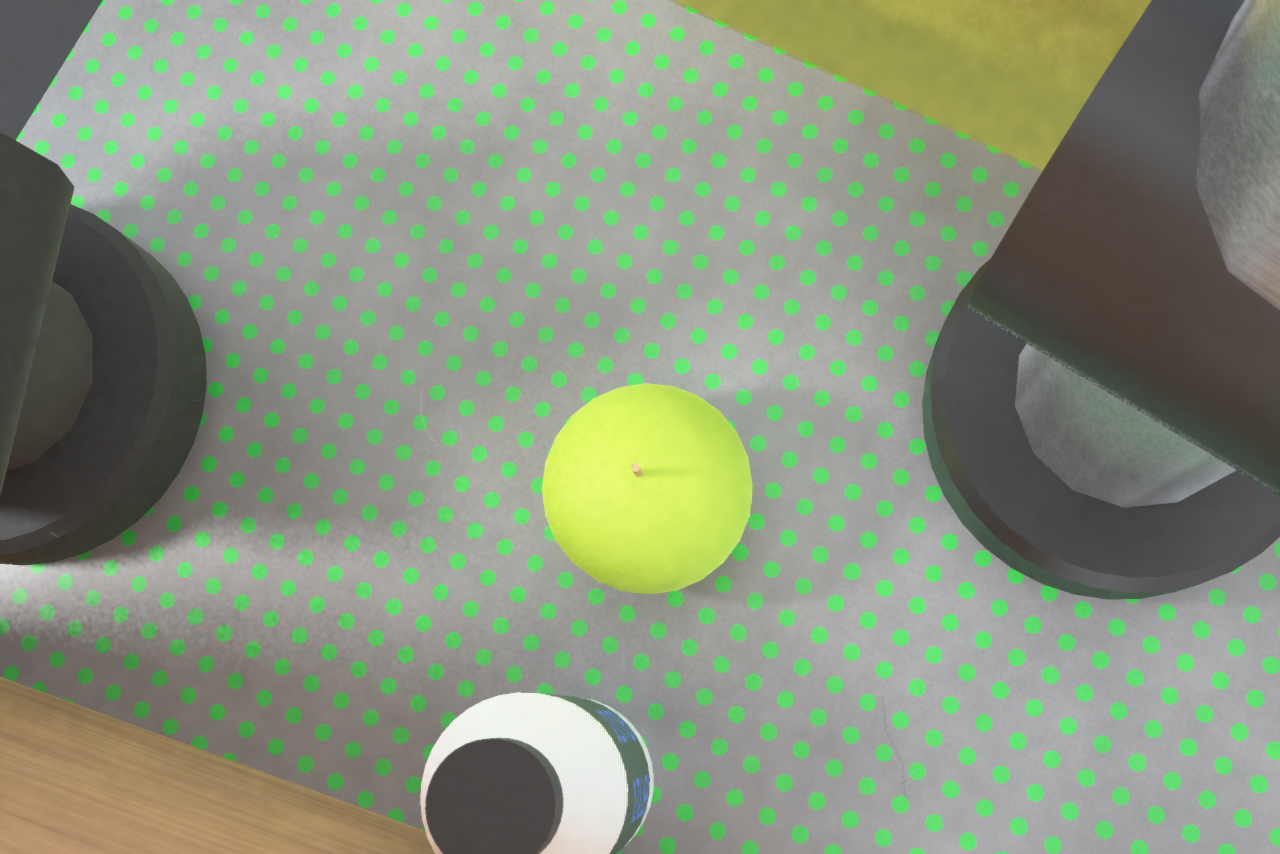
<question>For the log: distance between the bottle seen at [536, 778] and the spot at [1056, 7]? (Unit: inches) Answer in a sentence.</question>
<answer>The spot at [1056, 7] lies at a distance from the bottle seen at [536, 778] of about 13.4 inches.</answer>
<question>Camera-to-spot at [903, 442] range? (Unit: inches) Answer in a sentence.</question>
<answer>The camera is separated from the spot at [903, 442] by 19.0 inches.</answer>
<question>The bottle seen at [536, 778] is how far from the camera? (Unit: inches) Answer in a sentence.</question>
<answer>The photo places the bottle seen at [536, 778] at a depth of 13.5 inches.</answer>
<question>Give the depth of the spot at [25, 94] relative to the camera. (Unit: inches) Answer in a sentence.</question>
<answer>The distance between the lens and the spot at [25, 94] is 56.4 inches.</answer>
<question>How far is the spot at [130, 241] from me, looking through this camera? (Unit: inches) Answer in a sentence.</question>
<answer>The estimated depth of the spot at [130, 241] from the camera is 19.4 inches.</answer>
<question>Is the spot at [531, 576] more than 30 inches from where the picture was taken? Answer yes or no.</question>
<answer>No</answer>
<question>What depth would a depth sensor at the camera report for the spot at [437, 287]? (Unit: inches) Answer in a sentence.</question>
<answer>From the lens, the spot at [437, 287] is about 20.0 inches away.</answer>
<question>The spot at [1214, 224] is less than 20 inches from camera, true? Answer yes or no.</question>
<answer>Yes</answer>
